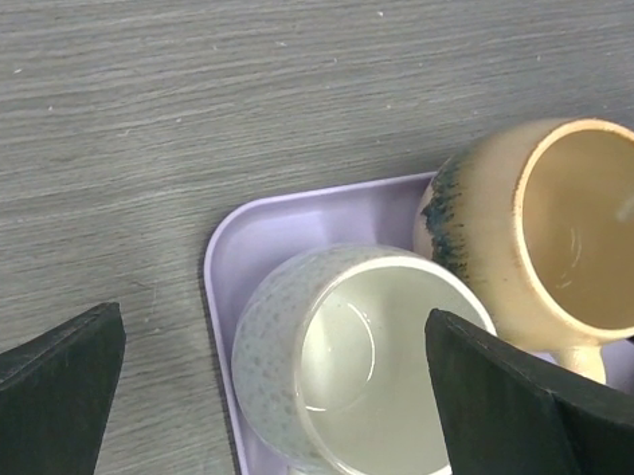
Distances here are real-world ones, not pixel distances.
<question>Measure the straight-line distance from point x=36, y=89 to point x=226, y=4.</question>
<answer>10.2 centimeters.</answer>
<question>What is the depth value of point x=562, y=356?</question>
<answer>20.9 centimeters.</answer>
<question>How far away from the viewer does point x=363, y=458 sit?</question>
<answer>20.3 centimeters.</answer>
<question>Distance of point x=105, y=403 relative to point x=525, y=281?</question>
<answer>14.3 centimeters.</answer>
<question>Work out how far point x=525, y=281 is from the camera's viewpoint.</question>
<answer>18.9 centimeters.</answer>
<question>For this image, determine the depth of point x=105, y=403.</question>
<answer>12.8 centimeters.</answer>
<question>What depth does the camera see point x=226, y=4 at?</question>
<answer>26.7 centimeters.</answer>
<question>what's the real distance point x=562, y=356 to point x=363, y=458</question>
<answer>8.7 centimeters.</answer>
